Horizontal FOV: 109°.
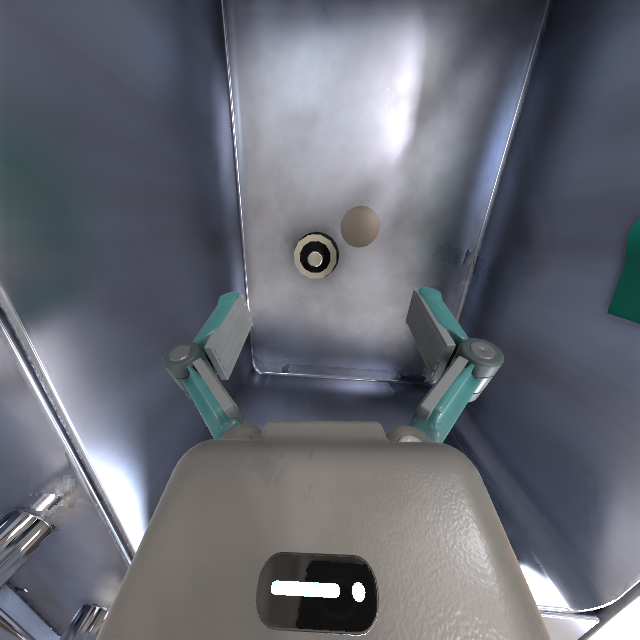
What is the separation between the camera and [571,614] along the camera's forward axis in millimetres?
186

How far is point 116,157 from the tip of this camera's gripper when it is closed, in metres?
0.171

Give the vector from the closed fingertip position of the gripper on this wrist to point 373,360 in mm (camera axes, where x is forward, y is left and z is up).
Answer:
(301, -99, -87)

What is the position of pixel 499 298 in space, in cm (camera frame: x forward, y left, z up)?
(30.5, -24.2, 2.9)

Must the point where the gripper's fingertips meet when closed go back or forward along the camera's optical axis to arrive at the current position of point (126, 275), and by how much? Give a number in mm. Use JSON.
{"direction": "forward", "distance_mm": 25}

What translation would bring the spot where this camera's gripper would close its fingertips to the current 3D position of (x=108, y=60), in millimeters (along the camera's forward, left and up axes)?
(5, 136, 154)

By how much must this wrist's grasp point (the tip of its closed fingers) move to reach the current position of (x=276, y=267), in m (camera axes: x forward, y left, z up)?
(0.242, 0.077, 0.080)

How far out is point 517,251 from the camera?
0.280 metres

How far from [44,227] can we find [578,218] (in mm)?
398

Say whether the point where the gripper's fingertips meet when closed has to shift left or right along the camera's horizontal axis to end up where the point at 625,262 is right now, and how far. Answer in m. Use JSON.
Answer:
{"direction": "right", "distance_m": 0.226}

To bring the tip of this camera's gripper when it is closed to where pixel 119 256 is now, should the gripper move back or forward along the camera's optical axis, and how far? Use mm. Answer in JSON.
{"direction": "forward", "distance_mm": 19}

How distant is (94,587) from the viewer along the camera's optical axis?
20.6cm

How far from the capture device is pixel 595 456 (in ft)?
0.621

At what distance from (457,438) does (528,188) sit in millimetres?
341

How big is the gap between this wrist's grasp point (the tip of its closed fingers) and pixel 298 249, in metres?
0.228

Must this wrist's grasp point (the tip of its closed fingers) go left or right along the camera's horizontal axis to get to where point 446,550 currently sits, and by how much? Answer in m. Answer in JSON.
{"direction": "right", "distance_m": 0.017}

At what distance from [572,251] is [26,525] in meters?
0.496

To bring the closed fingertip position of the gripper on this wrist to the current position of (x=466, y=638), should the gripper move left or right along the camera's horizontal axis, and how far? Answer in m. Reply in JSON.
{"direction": "right", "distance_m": 0.016}

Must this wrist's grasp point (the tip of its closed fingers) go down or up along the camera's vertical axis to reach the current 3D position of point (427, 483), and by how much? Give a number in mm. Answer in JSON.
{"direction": "down", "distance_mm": 41}

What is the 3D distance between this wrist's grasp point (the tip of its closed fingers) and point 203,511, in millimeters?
106
